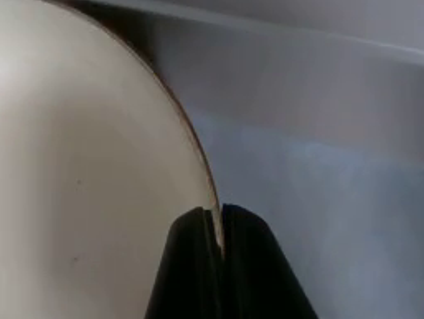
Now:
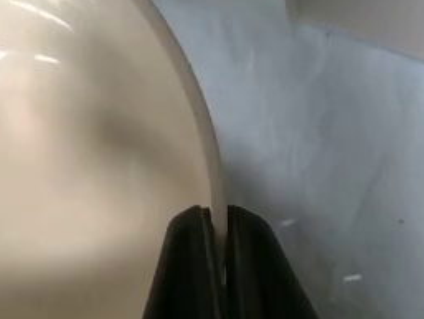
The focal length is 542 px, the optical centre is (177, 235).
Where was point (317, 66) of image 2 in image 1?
[210, 142]
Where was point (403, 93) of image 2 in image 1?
[279, 156]
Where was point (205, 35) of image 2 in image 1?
hidden
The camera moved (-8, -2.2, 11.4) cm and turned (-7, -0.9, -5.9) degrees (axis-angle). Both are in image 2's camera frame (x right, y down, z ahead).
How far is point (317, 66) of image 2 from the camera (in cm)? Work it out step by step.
In image 1: (210, 142)
Lens distortion: small
With the camera's turn undone = (210, 142) rotated by (7, 0.9, 5.9) degrees = (233, 76)
Disparity in x = 233 - 317 = -84 px
Pixels from centre = 233 - 177 = 56 px
Depth = (focal length * move right - pixels from centre * move ahead) / disparity = (542 * (-8) - 56 * 11.4) / (-84) = (-4336 - 638.4) / (-84) = -4974.4 / (-84) = 59.2 cm
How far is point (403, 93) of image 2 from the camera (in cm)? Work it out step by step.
In image 1: (279, 156)
Lens distortion: small
With the camera's turn undone = (279, 156) rotated by (7, 0.9, 5.9) degrees = (302, 98)
Disparity in x = 302 - 403 = -101 px
Pixels from centre = 302 - 177 = 125 px
Depth = (focal length * move right - pixels from centre * move ahead) / disparity = (542 * (-8) - 125 * 11.4) / (-101) = (-4336 - 1425) / (-101) = -5761 / (-101) = 57.0 cm
